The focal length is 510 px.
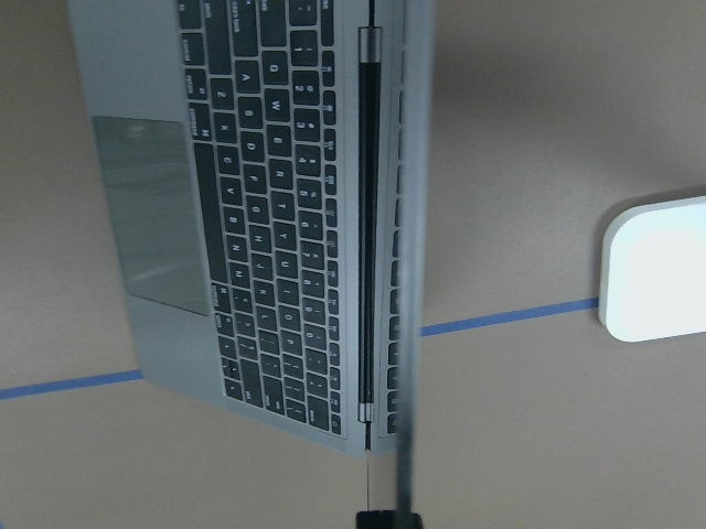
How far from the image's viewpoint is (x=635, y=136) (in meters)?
0.379

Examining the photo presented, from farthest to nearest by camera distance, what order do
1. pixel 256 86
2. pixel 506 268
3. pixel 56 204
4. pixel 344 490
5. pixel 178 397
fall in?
1. pixel 344 490
2. pixel 178 397
3. pixel 506 268
4. pixel 56 204
5. pixel 256 86

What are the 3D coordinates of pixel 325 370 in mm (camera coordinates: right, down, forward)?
(-18, 71, 349)

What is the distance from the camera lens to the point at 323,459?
0.488 metres

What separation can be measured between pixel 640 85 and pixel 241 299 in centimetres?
32.2

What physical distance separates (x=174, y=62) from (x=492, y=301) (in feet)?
0.970

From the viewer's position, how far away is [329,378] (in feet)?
1.148

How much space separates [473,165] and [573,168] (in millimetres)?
76

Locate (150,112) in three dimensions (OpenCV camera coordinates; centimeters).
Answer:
(-13.1, -10.0, 33.1)

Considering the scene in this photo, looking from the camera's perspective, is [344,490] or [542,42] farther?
[344,490]

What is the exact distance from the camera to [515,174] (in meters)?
0.384

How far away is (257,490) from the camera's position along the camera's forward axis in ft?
1.640

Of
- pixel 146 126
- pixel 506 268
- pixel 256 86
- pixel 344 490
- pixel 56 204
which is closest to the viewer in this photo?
pixel 256 86

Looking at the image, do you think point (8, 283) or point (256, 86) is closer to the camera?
point (256, 86)

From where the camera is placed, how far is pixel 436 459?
498mm

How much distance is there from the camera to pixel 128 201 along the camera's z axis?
36.6 cm

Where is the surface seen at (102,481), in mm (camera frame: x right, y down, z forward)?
(-236, 202, 480)

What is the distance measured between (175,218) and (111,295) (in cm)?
9.7

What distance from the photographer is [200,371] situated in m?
0.416

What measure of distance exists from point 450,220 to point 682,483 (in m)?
0.407

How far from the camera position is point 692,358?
469 millimetres

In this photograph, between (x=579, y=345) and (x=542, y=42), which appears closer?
(x=542, y=42)

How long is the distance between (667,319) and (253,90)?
0.379 meters
